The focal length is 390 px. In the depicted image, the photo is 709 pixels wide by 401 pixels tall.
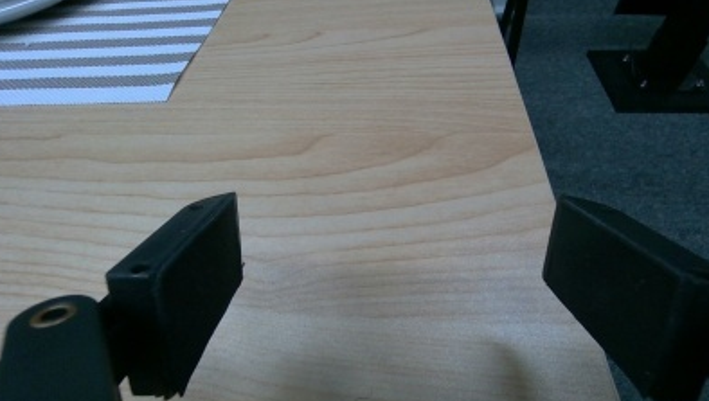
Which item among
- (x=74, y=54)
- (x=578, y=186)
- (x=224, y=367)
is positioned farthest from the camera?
(x=578, y=186)

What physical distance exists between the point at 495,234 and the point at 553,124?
3.996ft

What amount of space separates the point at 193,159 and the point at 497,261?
0.449ft

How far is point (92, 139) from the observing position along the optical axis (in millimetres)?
193

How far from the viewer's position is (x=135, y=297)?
0.062 meters

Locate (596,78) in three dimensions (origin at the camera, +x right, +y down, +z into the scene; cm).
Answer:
(82.8, -41.9, 132.6)

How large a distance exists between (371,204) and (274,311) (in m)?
0.055

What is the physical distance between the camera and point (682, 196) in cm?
99.4

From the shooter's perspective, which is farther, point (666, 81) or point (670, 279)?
point (666, 81)

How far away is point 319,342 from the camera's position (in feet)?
0.400

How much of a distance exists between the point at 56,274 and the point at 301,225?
0.092m

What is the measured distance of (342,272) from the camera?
13.7 cm

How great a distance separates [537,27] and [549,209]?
1.713 metres

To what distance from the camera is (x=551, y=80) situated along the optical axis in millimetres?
1339

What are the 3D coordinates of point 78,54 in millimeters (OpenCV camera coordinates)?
(-178, -94, 249)

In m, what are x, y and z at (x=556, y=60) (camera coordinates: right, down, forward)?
(0.735, -0.510, 1.409)

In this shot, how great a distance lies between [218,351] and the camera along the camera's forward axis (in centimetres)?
12.2

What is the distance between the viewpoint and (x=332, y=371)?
116 mm

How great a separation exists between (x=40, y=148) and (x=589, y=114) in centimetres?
137.8

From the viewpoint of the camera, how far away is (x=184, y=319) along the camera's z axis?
0.227ft

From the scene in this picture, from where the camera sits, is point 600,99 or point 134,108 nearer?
point 134,108

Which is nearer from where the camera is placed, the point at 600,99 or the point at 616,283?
the point at 616,283

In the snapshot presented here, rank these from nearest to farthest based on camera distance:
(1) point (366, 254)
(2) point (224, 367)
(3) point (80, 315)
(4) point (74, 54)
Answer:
(3) point (80, 315) → (2) point (224, 367) → (1) point (366, 254) → (4) point (74, 54)
